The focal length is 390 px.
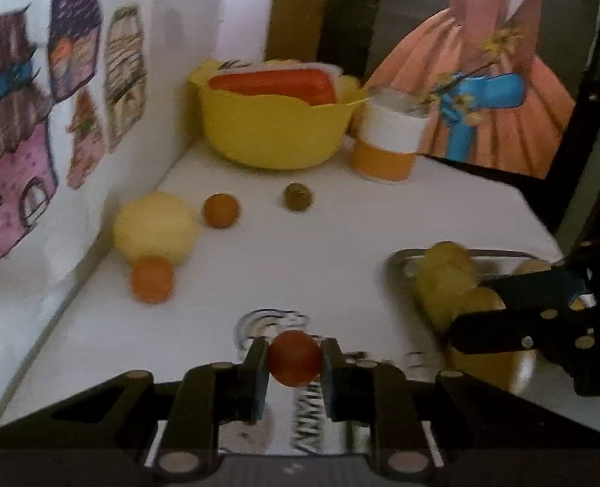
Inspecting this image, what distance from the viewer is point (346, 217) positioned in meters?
0.39

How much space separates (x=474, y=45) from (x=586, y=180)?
0.56 metres

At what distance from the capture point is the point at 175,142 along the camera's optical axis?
1.373 ft

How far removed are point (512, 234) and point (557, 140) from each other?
0.68 m

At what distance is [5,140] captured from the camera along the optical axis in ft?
0.45

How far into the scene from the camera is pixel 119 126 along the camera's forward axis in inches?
10.10

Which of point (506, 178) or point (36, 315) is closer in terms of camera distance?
point (36, 315)

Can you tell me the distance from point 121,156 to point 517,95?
0.90m

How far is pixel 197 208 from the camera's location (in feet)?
1.19

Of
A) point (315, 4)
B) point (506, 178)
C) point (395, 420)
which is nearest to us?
point (395, 420)

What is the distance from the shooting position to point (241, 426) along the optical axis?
0.19 meters

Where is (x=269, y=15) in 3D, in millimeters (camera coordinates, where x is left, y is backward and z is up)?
(43, -499, 333)

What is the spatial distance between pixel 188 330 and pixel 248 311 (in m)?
0.04

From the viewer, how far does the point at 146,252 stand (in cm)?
25.5

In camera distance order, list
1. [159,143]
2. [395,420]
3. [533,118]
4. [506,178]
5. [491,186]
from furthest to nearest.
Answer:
1. [506,178]
2. [533,118]
3. [491,186]
4. [159,143]
5. [395,420]

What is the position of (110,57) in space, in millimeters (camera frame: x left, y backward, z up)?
(126, -217, 126)

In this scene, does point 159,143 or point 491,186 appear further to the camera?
point 491,186

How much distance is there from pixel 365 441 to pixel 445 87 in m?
0.80

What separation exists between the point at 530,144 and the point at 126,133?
3.206ft

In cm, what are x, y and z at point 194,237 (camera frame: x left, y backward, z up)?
(7.8, -28.4, 0.4)

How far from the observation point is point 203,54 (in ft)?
1.49

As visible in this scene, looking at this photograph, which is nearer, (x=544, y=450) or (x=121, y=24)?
(x=544, y=450)

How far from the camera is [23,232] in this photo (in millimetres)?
164
